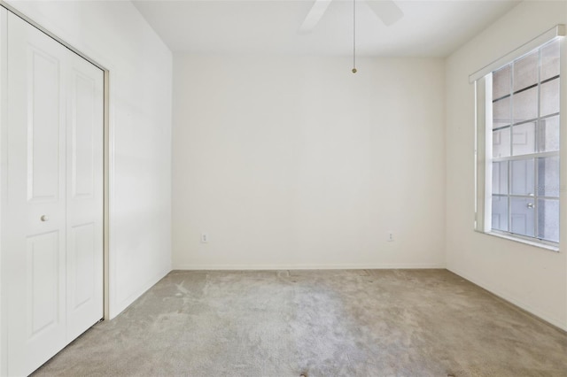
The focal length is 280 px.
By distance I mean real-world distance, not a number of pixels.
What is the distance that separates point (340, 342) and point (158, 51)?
3.43 metres

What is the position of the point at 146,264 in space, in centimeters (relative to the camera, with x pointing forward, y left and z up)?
(288, 144, -79)

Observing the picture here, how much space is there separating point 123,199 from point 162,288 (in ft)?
3.56

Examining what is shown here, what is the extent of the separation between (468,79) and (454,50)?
19.5 inches

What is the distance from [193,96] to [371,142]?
240cm

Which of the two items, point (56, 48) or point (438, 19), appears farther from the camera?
point (438, 19)

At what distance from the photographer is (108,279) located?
227 cm

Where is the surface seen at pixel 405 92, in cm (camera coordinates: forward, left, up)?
(364, -161, 127)

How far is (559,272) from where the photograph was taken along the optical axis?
2.17 metres

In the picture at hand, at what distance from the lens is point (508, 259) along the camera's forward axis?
2645mm

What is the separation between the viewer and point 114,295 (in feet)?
7.63

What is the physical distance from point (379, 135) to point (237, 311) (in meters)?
2.75

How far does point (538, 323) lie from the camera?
2.21 metres

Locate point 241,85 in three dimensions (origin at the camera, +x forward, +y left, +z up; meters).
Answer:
(3.58, 0.55, 1.34)

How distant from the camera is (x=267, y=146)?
3609mm

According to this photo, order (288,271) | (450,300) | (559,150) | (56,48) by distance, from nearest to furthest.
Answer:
(56,48), (559,150), (450,300), (288,271)

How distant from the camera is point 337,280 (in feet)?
10.5

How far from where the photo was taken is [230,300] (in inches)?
104

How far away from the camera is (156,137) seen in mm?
3127

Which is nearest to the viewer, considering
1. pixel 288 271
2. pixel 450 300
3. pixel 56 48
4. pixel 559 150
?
pixel 56 48

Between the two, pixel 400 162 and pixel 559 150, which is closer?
pixel 559 150

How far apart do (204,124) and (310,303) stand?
8.24 ft
